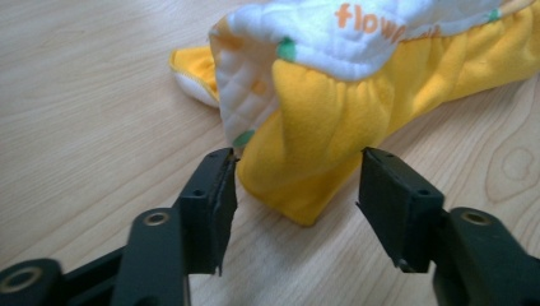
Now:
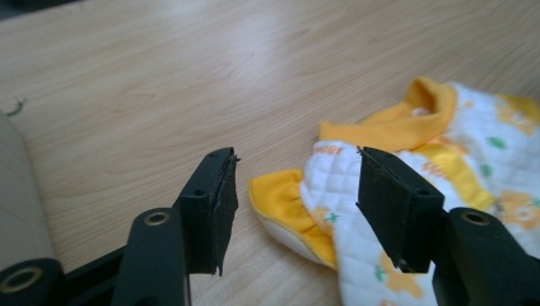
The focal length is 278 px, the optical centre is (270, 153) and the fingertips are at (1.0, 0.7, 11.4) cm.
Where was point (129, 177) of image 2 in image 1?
[48, 100]
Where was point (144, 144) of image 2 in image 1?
[68, 72]
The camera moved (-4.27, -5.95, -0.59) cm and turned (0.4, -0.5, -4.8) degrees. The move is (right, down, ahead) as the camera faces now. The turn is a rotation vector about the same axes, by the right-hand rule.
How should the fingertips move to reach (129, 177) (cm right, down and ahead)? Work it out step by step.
Same point in image 1: (48, 100)
Lens distortion: small
Corrected for the turn = (48, 100) rotated by (-0.4, 0.5, 4.8) degrees = (57, 84)
Parallax in y = 84 − 177 = -93 px
Pixels from centre = 84 − 153 = -69 px
Depth = (focal length × move down − pixels from centre × move ahead) ÷ parallax = (278 × (-5.95) − (-69) × (-0.59)) ÷ (-93) = (-1654.1 − 40.71) ÷ (-93) = -1694.81 ÷ (-93) = 18.2 cm
Right of the camera = (x − centre x) × depth ÷ focal length = (129 − 270) × 18.2 ÷ 278 = -9.2 cm
Down from the camera = (y − centre y) × depth ÷ focal length = (177 − 153) × 18.2 ÷ 278 = 1.6 cm
Offset = (right, down, depth) − fingertips = (-9.2, 1.6, 18.2) − (1.0, 0.7, 11.4) = (-10.2, 0.9, 6.8) cm
Between the fingers? no
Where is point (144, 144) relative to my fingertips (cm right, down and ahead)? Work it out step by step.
Same point in image 1: (68, 72)
Lens distortion: small
Corrected for the turn = (68, 72) rotated by (-0.4, 0.5, 4.8) degrees = (79, 58)
Parallax in y = 58 − 144 = -86 px
Pixels from centre = 58 − 153 = -95 px
Depth = (focal length × move down − pixels from centre × move ahead) ÷ parallax = (278 × (-5.95) − (-95) × (-0.59)) ÷ (-86) = (-1654.1 − 56.05) ÷ (-86) = -1710.15 ÷ (-86) = 19.9 cm
Right of the camera = (x − centre x) × depth ÷ focal length = (144 − 270) × 19.9 ÷ 278 = -9.0 cm
Down from the camera = (y − centre y) × depth ÷ focal length = (144 − 153) × 19.9 ÷ 278 = -0.6 cm
Offset = (right, down, depth) − fingertips = (-9.0, -0.6, 19.9) − (1.0, 0.7, 11.4) = (-10.0, -1.3, 8.5) cm
Between the fingers? no
